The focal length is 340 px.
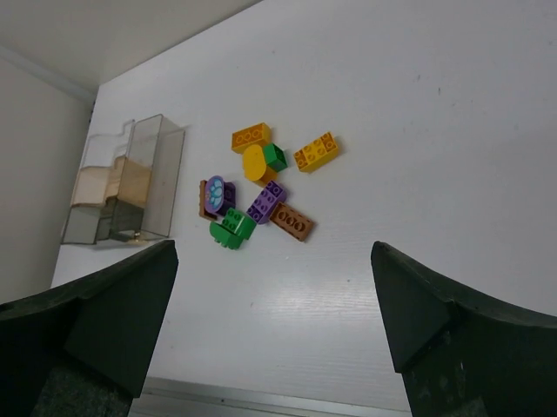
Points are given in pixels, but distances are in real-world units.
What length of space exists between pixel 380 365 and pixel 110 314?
350 millimetres

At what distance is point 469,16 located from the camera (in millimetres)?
441

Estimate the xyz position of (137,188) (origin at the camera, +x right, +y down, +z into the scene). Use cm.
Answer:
(-28.4, -3.5, 65.1)

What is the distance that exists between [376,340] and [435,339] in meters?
0.327

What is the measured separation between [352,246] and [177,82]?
550 mm

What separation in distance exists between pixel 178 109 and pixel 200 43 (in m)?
0.164

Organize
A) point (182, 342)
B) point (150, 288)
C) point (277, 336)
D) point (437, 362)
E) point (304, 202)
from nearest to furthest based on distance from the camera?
1. point (437, 362)
2. point (150, 288)
3. point (277, 336)
4. point (304, 202)
5. point (182, 342)

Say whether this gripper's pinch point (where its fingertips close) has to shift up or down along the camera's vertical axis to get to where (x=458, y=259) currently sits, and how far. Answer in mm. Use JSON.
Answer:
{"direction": "down", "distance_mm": 38}

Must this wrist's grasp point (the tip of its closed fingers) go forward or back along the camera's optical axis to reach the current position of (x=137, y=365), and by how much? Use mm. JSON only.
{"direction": "back", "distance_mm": 37}

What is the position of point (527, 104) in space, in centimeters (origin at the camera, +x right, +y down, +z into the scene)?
(26.8, -11.3, 37.5)

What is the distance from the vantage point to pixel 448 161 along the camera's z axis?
1.312 feet

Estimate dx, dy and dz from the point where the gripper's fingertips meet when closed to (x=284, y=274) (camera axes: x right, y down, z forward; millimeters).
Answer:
(3, 75, 319)

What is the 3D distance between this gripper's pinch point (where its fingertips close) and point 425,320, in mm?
73

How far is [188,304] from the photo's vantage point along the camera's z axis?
21.20 inches

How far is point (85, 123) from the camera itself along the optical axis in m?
0.940

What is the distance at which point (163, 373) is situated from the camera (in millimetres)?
525

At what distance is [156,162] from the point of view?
0.619m

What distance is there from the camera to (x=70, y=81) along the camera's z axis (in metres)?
0.920

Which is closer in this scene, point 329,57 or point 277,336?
point 277,336

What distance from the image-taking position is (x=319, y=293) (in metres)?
0.434

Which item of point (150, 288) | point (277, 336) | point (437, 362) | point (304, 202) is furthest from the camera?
point (304, 202)

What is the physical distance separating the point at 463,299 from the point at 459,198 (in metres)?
0.336

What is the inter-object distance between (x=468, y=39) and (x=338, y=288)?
1.177 feet

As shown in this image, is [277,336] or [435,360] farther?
[277,336]

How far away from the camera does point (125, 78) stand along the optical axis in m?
0.866

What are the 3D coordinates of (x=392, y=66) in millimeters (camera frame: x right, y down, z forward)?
(150, -197, 478)
